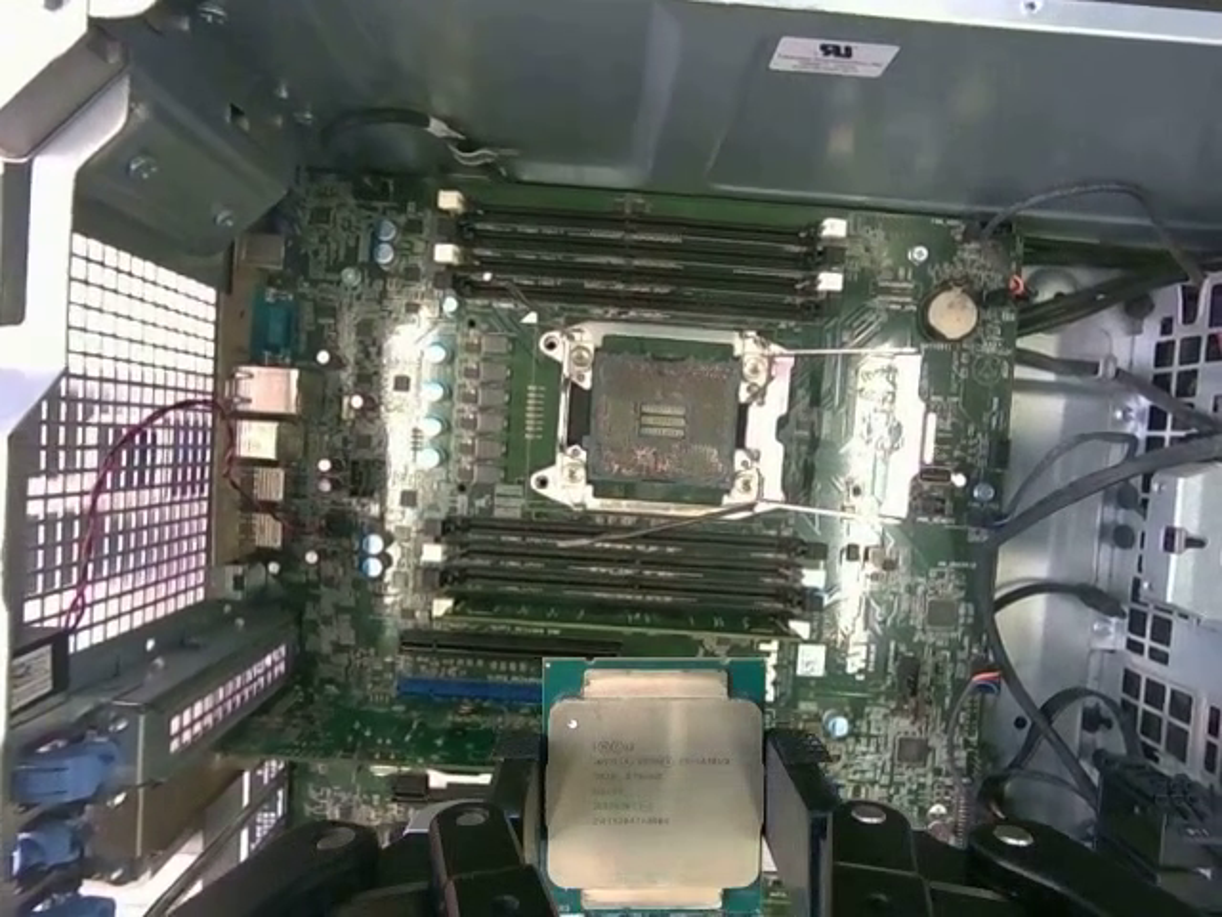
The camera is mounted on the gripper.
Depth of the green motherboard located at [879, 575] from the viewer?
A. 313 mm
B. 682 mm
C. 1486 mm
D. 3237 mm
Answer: A. 313 mm
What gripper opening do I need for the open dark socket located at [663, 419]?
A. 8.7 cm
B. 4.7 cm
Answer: A. 8.7 cm
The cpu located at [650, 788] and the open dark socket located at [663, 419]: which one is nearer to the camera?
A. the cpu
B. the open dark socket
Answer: A. the cpu
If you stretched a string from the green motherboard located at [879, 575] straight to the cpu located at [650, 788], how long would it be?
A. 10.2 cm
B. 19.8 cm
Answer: B. 19.8 cm
